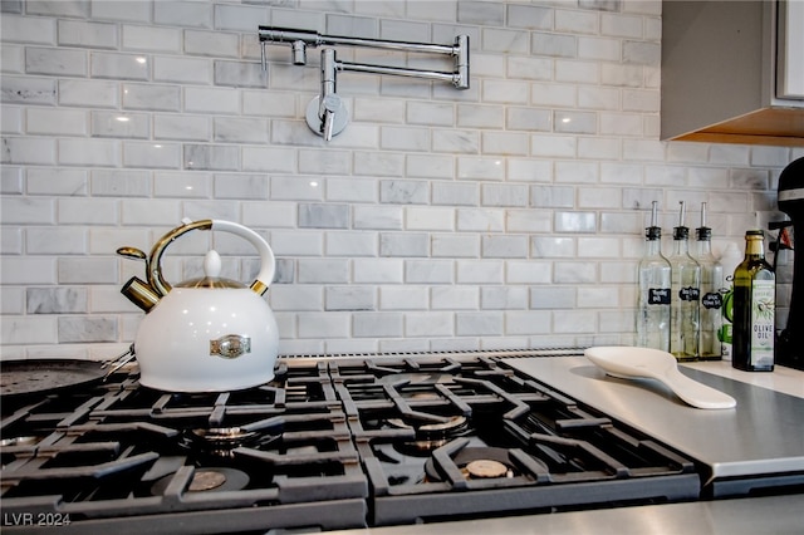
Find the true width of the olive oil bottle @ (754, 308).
Around 0.07 metres across.

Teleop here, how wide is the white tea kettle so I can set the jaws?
0.20 metres wide.

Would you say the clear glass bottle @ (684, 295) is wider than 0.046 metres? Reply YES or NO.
YES

